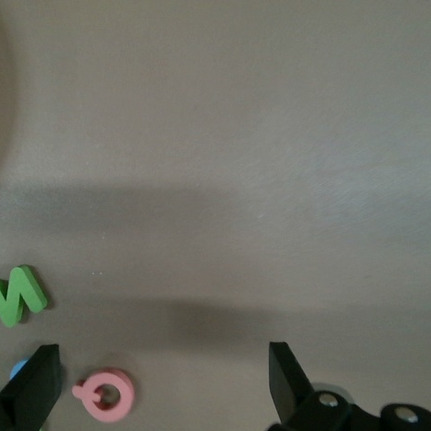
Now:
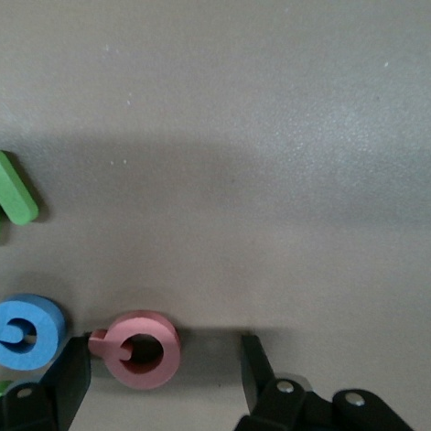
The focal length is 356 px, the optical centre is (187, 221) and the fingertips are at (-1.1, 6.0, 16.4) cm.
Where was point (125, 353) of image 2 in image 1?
[96, 397]
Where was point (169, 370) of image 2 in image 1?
[124, 410]
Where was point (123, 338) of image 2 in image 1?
[95, 386]
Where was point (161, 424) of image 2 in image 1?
out of view
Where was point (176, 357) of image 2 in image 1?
[129, 401]
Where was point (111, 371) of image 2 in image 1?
[86, 408]
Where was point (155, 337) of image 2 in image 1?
[115, 386]
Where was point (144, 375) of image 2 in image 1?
[108, 412]
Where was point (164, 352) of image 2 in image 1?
[121, 397]
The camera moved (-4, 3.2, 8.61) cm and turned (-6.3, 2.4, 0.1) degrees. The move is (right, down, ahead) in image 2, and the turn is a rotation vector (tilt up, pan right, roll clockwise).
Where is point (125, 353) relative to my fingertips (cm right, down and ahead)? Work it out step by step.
Match in image 1: (96, 397)
Lens distortion: small
With the camera's turn undone = (96, 397) rotated by (6.3, -2.4, -0.1) degrees = (85, 352)
Parallax in x = 85 - 125 = -40 px
Pixels from centre = 85 - 187 = -102 px
Depth = (focal length * move right - pixels from centre * move ahead) / parallax = (356 * (-4) - (-102) * 8.61) / (-40) = (-1424 - (-878.22)) / (-40) = -545.78 / (-40) = 13.6 cm
Right of the camera = (x - centre x) * depth / focal length = (125 - 187) * 13.6 / 356 = -2.4 cm
Down from the camera = (y - centre y) * depth / focal length = (353 - 221) * 13.6 / 356 = 5.0 cm
Offset = (right, down, depth) - fingertips = (-2.4, 5.0, 13.6) - (-1.1, 6.0, 16.4) = (-1.3, -1.0, -2.8) cm
If I closed now, would that point be between the fingertips? maybe
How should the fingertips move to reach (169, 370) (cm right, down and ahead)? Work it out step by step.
Match in image 1: (124, 410)
Lens distortion: small
With the camera's turn undone = (124, 410) rotated by (6.3, -2.4, -0.1) degrees = (112, 364)
Parallax in x = 112 - 169 = -57 px
Pixels from centre = 112 - 187 = -75 px
Depth = (focal length * move right - pixels from centre * move ahead) / parallax = (356 * (-4) - (-75) * 8.61) / (-57) = (-1424 - (-645.75)) / (-57) = -778.25 / (-57) = 13.7 cm
Right of the camera = (x - centre x) * depth / focal length = (169 - 187) * 13.7 / 356 = -0.7 cm
Down from the camera = (y - centre y) * depth / focal length = (370 - 221) * 13.7 / 356 = 5.7 cm
Offset = (right, down, depth) - fingertips = (-0.7, 5.7, 13.7) - (-1.1, 6.0, 16.4) = (0.4, -0.3, -2.7) cm
If I closed now, would that point be between the fingertips? maybe
